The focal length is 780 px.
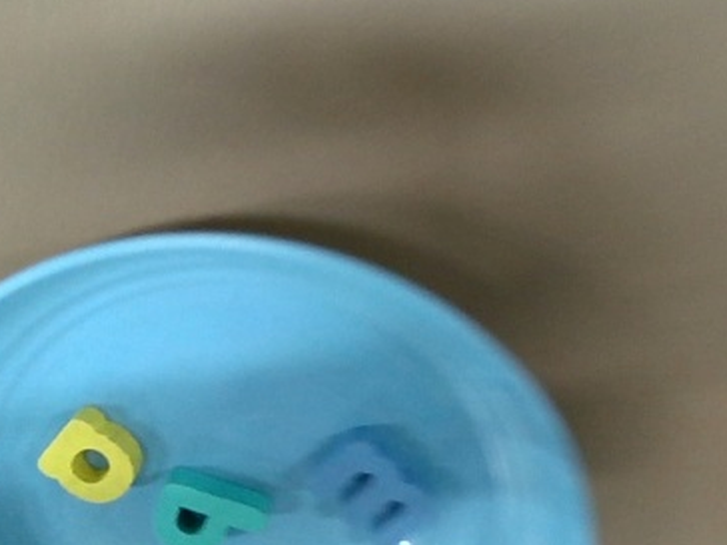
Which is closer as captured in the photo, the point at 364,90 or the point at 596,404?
the point at 364,90

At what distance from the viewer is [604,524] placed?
0.242 meters

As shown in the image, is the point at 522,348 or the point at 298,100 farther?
the point at 522,348

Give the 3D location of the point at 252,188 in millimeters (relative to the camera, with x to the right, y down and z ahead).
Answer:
(-29, -22, 205)

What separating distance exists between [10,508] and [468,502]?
137 mm

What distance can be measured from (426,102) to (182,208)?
0.228ft

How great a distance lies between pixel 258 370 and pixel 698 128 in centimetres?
13.4

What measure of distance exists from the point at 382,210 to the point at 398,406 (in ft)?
0.184

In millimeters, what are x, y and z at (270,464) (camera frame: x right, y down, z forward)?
(-27, 57, 229)

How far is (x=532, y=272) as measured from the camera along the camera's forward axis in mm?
212

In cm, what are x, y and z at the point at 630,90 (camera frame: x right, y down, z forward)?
(6.7, -4.6, 19.5)

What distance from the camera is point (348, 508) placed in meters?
0.227

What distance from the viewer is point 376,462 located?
0.727 ft

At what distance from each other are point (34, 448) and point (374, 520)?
10.2 centimetres

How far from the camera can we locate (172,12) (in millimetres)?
191

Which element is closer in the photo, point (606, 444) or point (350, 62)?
point (350, 62)

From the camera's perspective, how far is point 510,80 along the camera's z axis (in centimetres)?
19.5

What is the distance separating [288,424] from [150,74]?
10.2 centimetres

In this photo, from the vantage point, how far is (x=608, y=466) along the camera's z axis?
0.769 feet

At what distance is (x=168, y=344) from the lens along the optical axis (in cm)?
21.4

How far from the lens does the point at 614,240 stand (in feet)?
0.685
